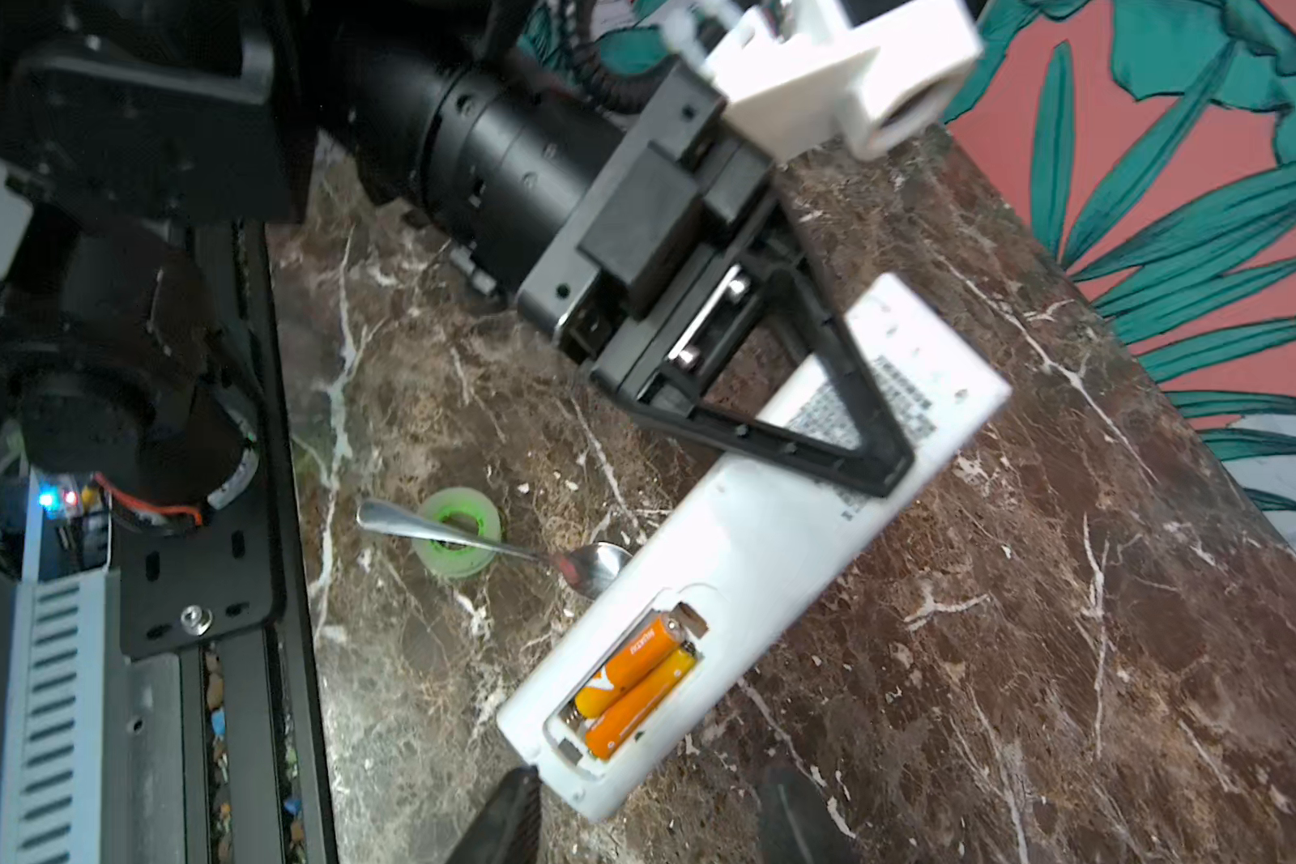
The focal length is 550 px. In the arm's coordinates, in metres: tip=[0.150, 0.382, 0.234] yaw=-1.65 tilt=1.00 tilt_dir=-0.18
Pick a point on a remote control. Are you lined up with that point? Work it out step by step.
Remote control: at (751, 529)
Spot straight below the gripper: (596, 808)
Error right in the image ≈ 0.039 m
Error up in the image ≈ 0.066 m
Image right, in the arm's axes = (cos(yaw), sin(yaw)) = (cos(-1.65), sin(-1.65)) = (-0.079, -0.997)
Image up, in the arm's axes = (-sin(yaw), cos(yaw)) = (0.997, -0.079)
Move = error right × image right + error up × image up = 0.039 × (-0.079, -0.997) + 0.066 × (0.997, -0.079) = (0.063, -0.044) m
New position = tip + move = (0.150, 0.382) + (0.063, -0.044) = (0.213, 0.338) m
Length of the move = √(0.063² + (-0.044)²) = 0.077 m
Lined up (within 0.02 m)? 0.077 ≥ 0.02, so no
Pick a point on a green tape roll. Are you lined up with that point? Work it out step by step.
Green tape roll: at (455, 534)
Spot straight below the gripper: (596, 808)
Error right in the image ≈ -0.079 m
Error up in the image ≈ 0.133 m
Image right, in the arm's axes = (cos(yaw), sin(yaw)) = (cos(-1.65), sin(-1.65)) = (-0.079, -0.997)
Image up, in the arm's axes = (-sin(yaw), cos(yaw)) = (0.997, -0.079)
Move = error right × image right + error up × image up = -0.079 × (-0.079, -0.997) + 0.133 × (0.997, -0.079) = (0.139, 0.068) m
New position = tip + move = (0.150, 0.382) + (0.139, 0.068) = (0.289, 0.450) m
Length of the move = √(0.139² + 0.068²) = 0.155 m
Lined up (within 0.02 m)? 0.155 ≥ 0.02, so no
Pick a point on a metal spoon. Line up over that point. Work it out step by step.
Metal spoon: at (590, 562)
Spot straight below the gripper: (596, 808)
Error right in the image ≈ 0.001 m
Error up in the image ≈ 0.121 m
Image right, in the arm's axes = (cos(yaw), sin(yaw)) = (cos(-1.65), sin(-1.65)) = (-0.079, -0.997)
Image up, in the arm's axes = (-sin(yaw), cos(yaw)) = (0.997, -0.079)
Move = error right × image right + error up × image up = 0.001 × (-0.079, -0.997) + 0.121 × (0.997, -0.079) = (0.121, -0.011) m
New position = tip + move = (0.150, 0.382) + (0.121, -0.011) = (0.271, 0.371) m
Length of the move = √(0.121² + (-0.011)²) = 0.121 m
Lined up before the move (within 0.02 m)? 0.121 ≥ 0.02, so no
